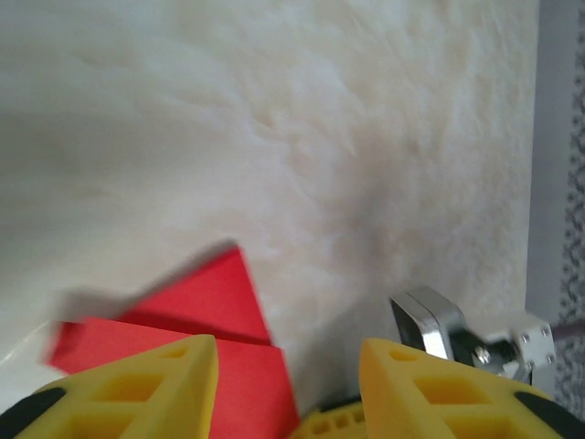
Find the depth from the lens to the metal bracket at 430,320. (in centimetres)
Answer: From where the picture was taken, the metal bracket at 430,320 is about 17.3 centimetres away.
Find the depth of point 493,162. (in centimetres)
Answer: From where the picture was taken, point 493,162 is about 41.9 centimetres away.
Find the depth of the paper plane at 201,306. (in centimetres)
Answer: From where the picture was taken, the paper plane at 201,306 is about 15.3 centimetres away.
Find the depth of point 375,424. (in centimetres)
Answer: From where the picture was taken, point 375,424 is about 8.0 centimetres away.
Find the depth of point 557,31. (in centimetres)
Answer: From where the picture was taken, point 557,31 is about 53.8 centimetres away.
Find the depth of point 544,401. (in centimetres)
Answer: From where the picture was taken, point 544,401 is about 6.1 centimetres away.
